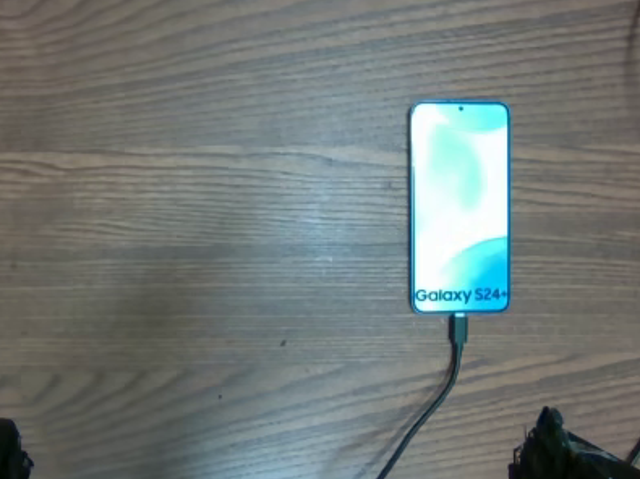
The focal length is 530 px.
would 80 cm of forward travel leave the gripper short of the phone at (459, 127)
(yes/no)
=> No
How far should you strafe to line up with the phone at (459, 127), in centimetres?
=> Right: 13.2 cm
